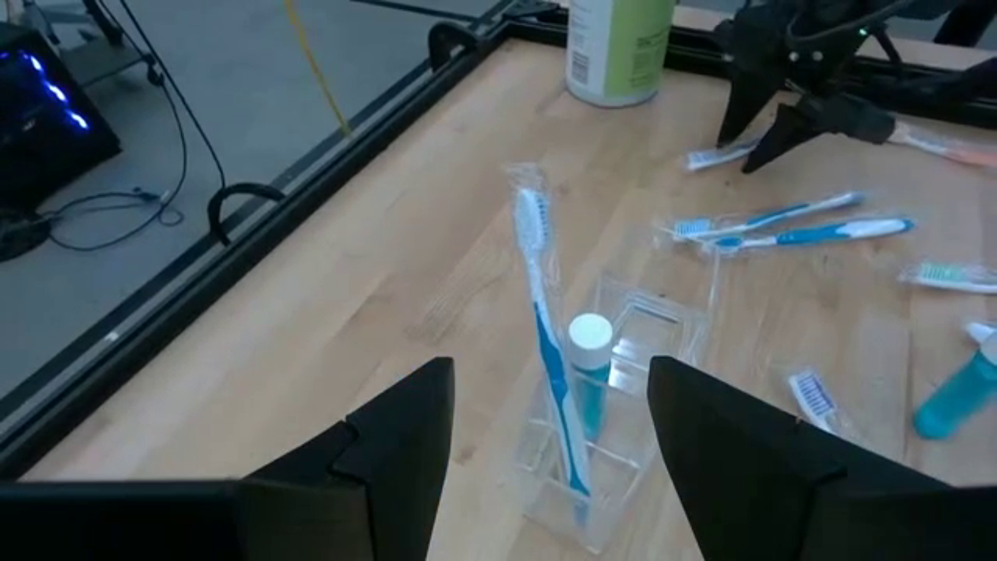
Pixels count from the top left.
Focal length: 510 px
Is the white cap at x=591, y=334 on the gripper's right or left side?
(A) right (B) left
A
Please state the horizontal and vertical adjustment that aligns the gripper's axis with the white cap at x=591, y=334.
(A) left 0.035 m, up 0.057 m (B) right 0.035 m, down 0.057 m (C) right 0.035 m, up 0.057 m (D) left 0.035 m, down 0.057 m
B
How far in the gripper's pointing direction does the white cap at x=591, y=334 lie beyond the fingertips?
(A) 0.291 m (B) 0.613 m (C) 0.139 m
C
